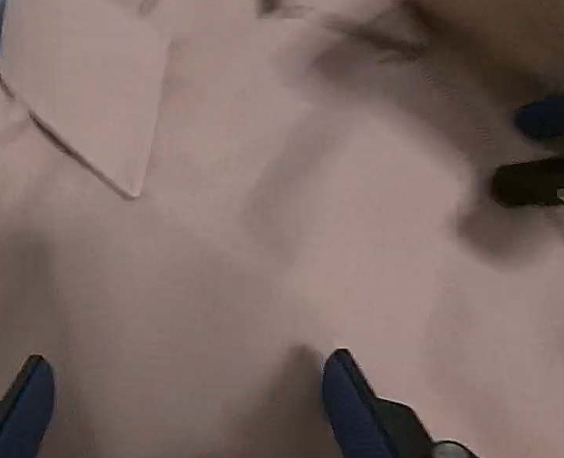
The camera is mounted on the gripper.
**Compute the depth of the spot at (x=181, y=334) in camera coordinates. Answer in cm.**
The spot at (x=181, y=334) sits about 14.9 cm away.

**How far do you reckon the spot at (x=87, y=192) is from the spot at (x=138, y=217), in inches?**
It comes to 0.9 in.

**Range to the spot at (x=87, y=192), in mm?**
About 172 mm from the camera.

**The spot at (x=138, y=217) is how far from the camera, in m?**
I'd estimate 0.169 m.

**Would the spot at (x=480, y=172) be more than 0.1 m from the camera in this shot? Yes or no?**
yes

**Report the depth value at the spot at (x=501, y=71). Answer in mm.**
It's roughly 224 mm from the lens.

